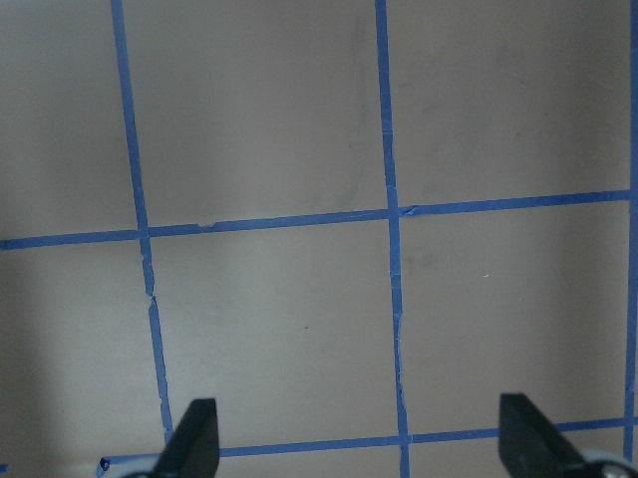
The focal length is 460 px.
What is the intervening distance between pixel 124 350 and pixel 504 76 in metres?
0.46

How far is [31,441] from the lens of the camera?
18.97 inches

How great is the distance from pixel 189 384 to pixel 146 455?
9.3 centimetres

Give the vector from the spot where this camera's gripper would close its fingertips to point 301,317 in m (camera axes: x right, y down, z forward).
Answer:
(-0.031, 0.020, 0.306)

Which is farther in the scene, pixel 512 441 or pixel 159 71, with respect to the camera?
pixel 159 71

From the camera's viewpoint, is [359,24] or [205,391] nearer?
[359,24]

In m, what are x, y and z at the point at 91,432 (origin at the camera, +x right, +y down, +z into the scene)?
(-0.239, 0.201, 0.481)

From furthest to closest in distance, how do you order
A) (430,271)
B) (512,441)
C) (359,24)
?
(430,271), (359,24), (512,441)

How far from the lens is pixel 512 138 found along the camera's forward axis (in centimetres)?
44.3

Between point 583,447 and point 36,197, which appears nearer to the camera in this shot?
point 36,197

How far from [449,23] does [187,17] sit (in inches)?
9.51

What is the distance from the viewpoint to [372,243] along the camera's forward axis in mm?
456

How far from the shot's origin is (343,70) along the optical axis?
0.43 metres

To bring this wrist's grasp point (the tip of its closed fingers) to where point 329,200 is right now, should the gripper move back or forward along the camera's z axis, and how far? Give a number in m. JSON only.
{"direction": "forward", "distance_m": 0.290}

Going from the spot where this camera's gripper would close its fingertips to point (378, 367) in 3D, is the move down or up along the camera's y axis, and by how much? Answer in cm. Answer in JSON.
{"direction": "down", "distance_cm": 7.3}

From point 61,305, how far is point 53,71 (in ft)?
0.74

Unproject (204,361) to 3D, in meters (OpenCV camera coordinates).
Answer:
(-0.118, 0.124, 0.472)

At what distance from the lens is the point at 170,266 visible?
45.8 cm

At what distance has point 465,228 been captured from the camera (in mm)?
454

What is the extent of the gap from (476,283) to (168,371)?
323mm

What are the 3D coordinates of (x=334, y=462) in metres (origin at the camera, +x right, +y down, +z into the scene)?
(0.015, 0.235, 0.489)

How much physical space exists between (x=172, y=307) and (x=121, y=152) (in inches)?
6.24

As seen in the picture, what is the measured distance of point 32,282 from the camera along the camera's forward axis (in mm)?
459

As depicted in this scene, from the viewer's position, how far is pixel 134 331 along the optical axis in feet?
1.53

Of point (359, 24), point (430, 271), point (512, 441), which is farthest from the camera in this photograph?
point (430, 271)

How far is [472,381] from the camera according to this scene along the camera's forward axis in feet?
1.56

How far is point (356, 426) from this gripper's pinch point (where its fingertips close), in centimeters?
35.1
